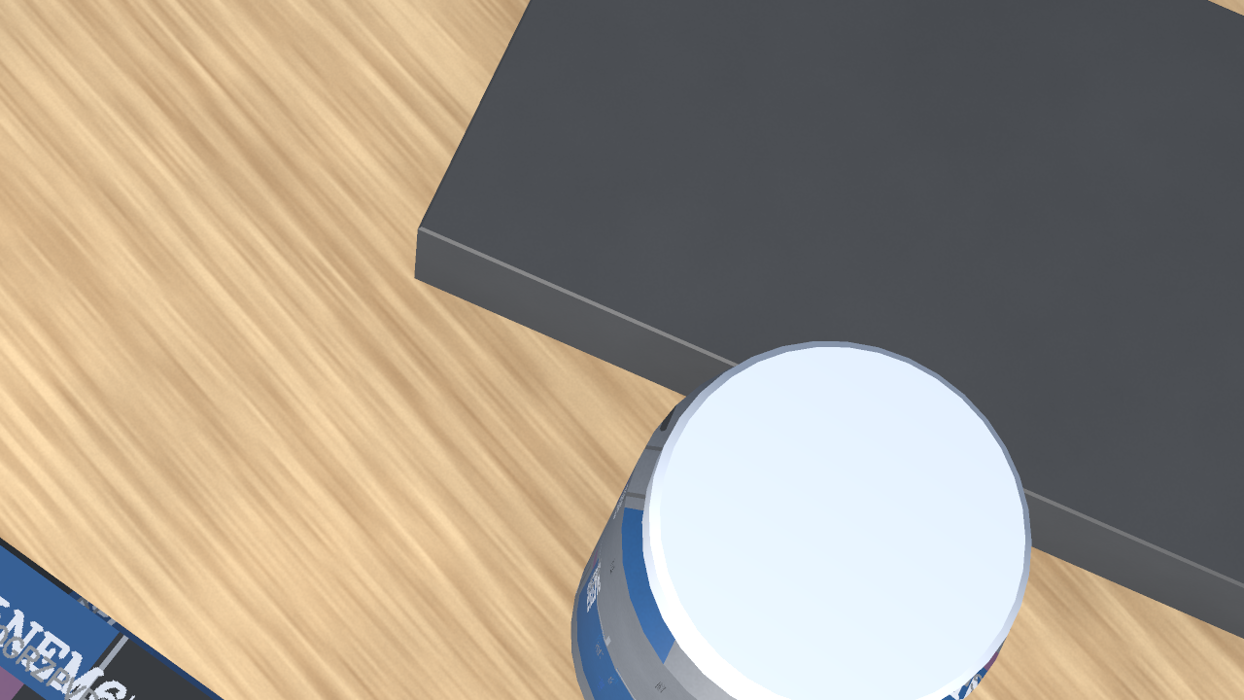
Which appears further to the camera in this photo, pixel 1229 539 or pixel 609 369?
pixel 609 369

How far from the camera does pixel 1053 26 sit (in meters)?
0.578

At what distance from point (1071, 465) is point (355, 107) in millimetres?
229

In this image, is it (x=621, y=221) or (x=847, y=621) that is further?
(x=621, y=221)

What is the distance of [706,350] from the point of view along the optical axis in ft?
1.751

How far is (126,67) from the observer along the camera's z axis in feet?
1.908

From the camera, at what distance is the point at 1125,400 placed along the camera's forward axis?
0.544 meters

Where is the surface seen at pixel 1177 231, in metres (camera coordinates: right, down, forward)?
(0.156, -0.033, 0.562)

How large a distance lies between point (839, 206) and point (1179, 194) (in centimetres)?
9.9

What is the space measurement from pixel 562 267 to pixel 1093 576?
17.7cm

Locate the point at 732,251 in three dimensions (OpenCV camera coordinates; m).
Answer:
(0.030, -0.027, 0.544)

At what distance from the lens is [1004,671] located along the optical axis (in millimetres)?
557

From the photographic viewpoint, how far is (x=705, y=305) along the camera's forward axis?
0.538 meters

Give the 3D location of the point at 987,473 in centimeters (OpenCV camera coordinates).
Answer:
(7.8, 2.6, 42.6)

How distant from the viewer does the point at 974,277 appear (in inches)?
21.65

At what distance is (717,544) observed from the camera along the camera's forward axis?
1.359 feet

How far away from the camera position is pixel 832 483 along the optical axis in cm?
42.1

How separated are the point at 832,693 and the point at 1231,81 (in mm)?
264

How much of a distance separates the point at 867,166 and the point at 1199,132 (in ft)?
0.326

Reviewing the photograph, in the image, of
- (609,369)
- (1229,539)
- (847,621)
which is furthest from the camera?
(609,369)

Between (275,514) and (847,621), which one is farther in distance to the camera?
(275,514)

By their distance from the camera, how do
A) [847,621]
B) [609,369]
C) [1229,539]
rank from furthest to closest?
[609,369], [1229,539], [847,621]

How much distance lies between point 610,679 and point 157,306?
0.174 meters
